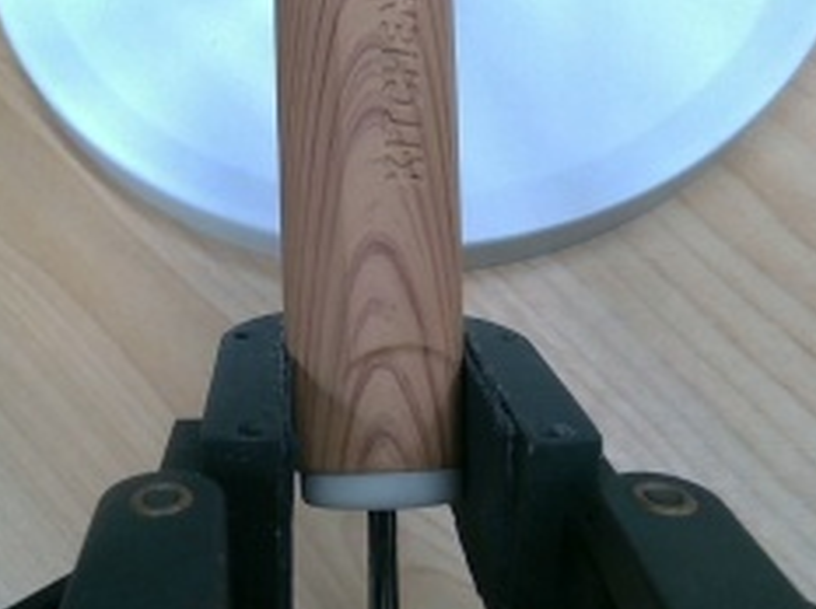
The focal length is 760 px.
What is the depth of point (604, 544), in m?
0.070
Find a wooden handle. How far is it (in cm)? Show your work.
Position in the image: (369, 155)
Endpoints: (286, 223), (457, 218)
Size in the image = sqrt((457 - 286)^2 + (223 - 218)^2) = 171 px
Actual size: about 2.1 cm
Distance from the camera = focal length * actual size / size in the image = 760 * 2.1 / 171 = 9.3 cm
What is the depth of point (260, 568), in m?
0.078
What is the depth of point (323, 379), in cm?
9.2
